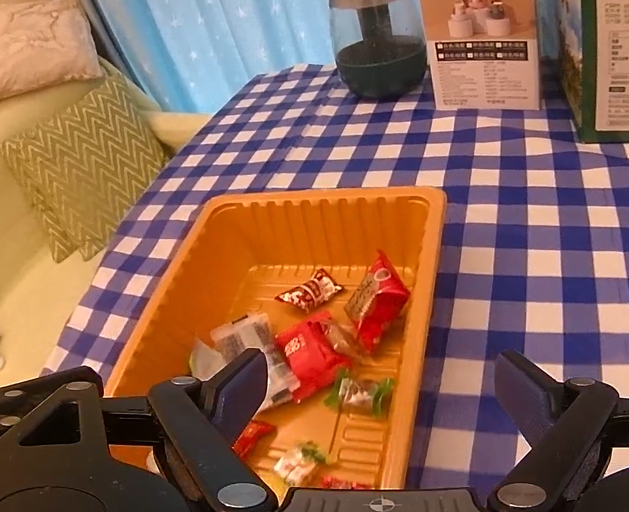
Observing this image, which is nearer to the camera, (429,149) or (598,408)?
(598,408)

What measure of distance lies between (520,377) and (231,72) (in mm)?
1256

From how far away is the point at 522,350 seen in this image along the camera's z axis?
30.9cm

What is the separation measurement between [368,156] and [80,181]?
920 mm

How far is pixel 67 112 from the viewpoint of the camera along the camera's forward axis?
3.737 ft

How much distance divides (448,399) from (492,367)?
1.53 inches

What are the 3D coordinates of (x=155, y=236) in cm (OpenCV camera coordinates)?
(-18.6, -2.2, 53.6)

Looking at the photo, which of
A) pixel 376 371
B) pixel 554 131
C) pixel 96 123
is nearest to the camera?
pixel 376 371

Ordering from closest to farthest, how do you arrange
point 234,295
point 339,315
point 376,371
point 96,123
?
1. point 376,371
2. point 339,315
3. point 234,295
4. point 96,123

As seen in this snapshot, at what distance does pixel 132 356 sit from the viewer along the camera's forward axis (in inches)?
12.77

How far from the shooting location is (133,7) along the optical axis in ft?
3.962

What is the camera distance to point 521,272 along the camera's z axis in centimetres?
35.6

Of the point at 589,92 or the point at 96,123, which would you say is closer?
the point at 589,92

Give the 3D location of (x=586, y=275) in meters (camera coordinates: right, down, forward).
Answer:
(0.213, 0.017, 0.333)

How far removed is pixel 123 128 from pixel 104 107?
0.271 feet

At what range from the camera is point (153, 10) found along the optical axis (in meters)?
1.162

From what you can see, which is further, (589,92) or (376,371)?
(589,92)

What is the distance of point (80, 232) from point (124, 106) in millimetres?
367

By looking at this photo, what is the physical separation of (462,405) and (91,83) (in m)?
1.336

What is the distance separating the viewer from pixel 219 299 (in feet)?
1.350

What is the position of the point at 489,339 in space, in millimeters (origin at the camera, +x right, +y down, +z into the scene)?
(124, 61, 324)

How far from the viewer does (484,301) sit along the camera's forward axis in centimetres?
34.9

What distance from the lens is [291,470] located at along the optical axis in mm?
283
